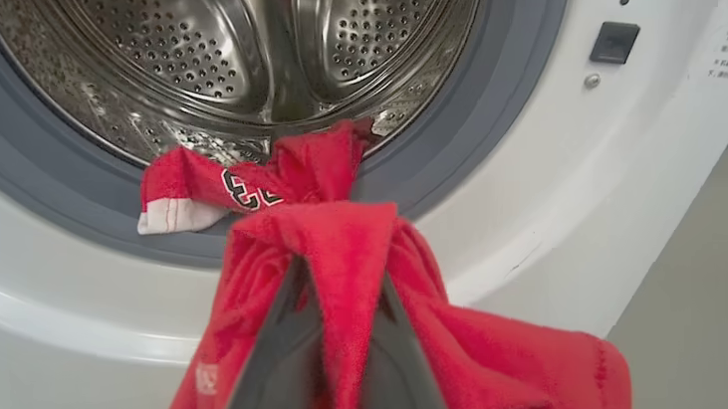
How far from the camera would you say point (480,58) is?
279 millimeters.
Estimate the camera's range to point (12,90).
285 millimeters.
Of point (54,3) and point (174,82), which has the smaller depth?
Point (54,3).
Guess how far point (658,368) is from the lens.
696 millimeters.
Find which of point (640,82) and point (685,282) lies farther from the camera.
Point (685,282).
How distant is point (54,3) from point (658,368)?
914 millimeters.
